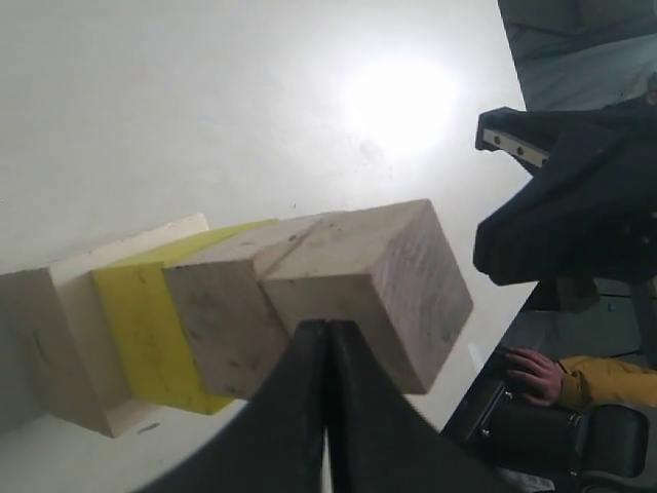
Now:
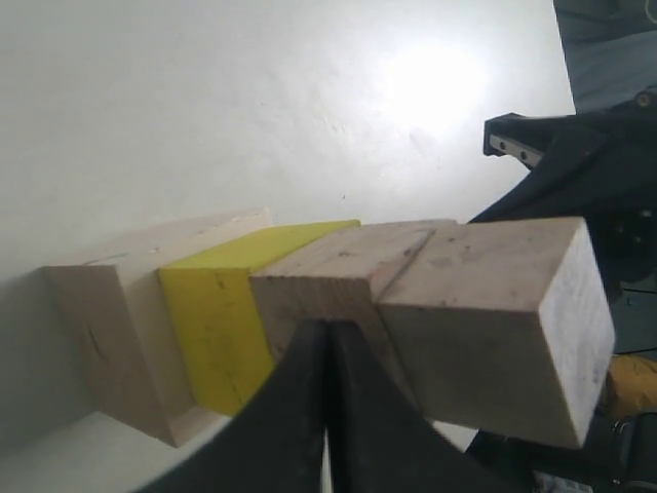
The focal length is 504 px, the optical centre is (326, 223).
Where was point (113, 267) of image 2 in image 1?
[47, 269]
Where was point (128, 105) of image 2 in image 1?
[74, 124]
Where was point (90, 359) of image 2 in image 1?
[37, 363]
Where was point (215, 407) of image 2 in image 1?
[147, 397]
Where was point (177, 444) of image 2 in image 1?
[114, 434]
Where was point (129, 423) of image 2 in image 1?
[74, 421]
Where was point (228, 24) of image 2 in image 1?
[172, 46]
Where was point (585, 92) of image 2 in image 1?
[552, 104]
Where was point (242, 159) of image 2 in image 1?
[190, 172]
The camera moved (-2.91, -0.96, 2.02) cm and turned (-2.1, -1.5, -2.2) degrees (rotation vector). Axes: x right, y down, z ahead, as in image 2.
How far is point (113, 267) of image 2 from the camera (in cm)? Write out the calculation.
Same point in image 1: (47, 269)
Lens distortion: small
Corrected for the turn = (47, 269) rotated by (2.1, 1.5, 2.2) degrees = (63, 240)
Disparity in x = 63 − 113 = -50 px
Pixels from centre = 63 − 326 = -263 px
Depth = (focal length × move right − pixels from centre × move ahead) / disparity = (504 × (-2.91) − (-263) × 2.02) / (-50) = (-1466.64 − (-531.26)) / (-50) = -935.38 / (-50) = 18.7 cm
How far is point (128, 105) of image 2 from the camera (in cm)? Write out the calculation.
Same point in image 1: (74, 124)
Lens distortion: small
Corrected for the turn = (74, 124) rotated by (2.1, 1.5, 2.2) degrees = (93, 97)
Disparity in x = 93 − 128 = -35 px
Pixels from centre = 93 − 326 = -233 px
Depth = (focal length × move right − pixels from centre × move ahead) / disparity = (504 × (-2.91) − (-233) × 2.02) / (-35) = (-1466.64 − (-470.66)) / (-35) = -995.98 / (-35) = 28.5 cm
